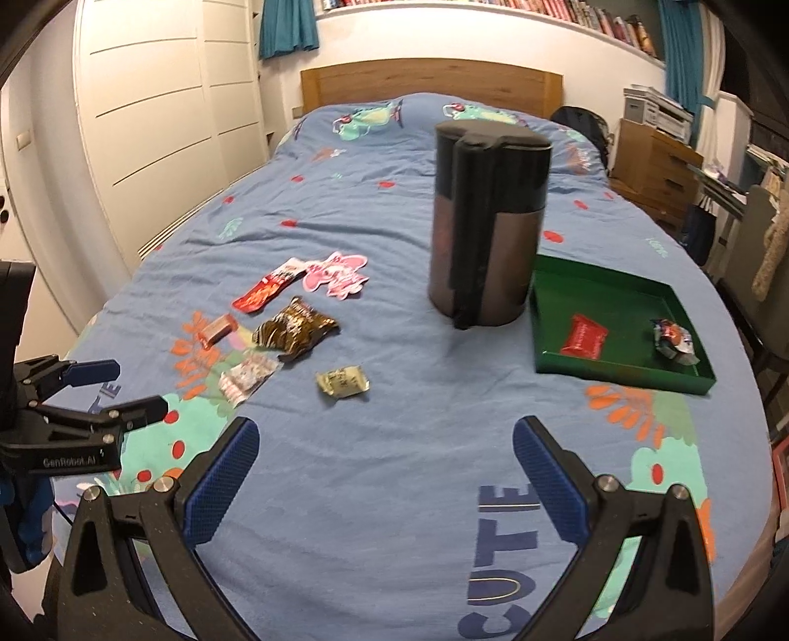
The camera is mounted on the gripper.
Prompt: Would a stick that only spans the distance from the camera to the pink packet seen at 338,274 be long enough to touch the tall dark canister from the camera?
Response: yes

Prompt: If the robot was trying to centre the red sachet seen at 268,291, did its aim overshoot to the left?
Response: no

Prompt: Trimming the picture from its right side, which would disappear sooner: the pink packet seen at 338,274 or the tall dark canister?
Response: the tall dark canister

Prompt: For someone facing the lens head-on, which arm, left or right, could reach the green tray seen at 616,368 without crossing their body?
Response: left

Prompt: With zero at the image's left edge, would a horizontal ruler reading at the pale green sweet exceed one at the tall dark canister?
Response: no

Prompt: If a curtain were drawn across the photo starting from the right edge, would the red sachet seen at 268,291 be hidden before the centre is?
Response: no

